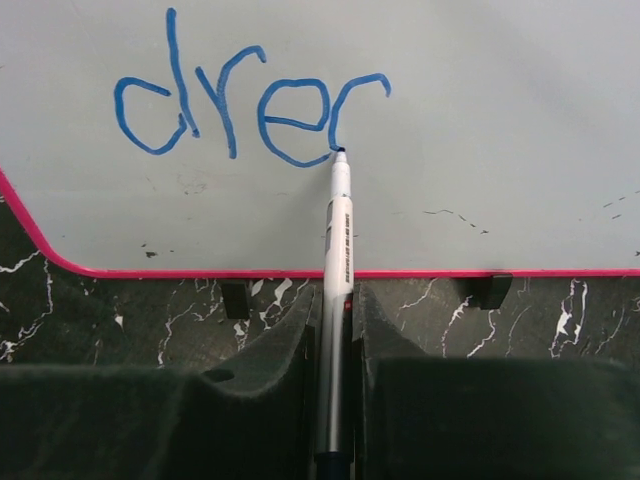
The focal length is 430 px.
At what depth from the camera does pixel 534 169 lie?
20.0cm

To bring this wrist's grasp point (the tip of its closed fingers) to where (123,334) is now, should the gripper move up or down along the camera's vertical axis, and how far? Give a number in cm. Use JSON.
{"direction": "down", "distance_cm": 3.8}

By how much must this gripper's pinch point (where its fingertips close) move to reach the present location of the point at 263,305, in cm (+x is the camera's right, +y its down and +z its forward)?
(-4.2, 2.2, 12.9)

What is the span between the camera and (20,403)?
0.035 m

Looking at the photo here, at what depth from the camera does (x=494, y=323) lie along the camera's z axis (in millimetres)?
283

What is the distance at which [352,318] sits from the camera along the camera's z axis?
0.130 meters

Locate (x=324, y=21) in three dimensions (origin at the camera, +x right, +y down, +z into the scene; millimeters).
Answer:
(2, -76, 151)

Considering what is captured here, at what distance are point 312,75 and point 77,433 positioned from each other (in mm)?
154

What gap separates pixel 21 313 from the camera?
0.269 metres

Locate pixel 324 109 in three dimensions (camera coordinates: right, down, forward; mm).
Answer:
(2, -53, 177)

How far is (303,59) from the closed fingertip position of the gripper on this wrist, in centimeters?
8.7

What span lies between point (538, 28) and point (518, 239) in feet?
0.395

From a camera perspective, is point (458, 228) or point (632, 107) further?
point (458, 228)

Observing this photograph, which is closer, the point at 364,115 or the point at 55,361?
the point at 364,115

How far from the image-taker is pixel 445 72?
0.539ft

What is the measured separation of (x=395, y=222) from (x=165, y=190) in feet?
0.371

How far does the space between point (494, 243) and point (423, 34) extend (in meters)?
0.131

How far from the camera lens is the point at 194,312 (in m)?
0.274

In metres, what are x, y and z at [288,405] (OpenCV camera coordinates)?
(-0.005, 0.027, 0.072)

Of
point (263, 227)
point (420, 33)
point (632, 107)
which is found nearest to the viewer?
point (420, 33)

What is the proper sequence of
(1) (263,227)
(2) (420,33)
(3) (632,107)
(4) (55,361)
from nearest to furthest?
(2) (420,33) → (3) (632,107) → (1) (263,227) → (4) (55,361)

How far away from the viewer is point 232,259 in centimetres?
24.5

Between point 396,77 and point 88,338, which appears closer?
point 396,77

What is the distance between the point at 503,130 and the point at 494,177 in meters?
0.027

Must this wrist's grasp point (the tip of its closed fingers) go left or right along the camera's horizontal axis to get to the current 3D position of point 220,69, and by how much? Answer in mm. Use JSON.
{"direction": "left", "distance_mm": 43}

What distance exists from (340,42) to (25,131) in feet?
0.429

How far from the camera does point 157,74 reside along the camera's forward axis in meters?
0.167
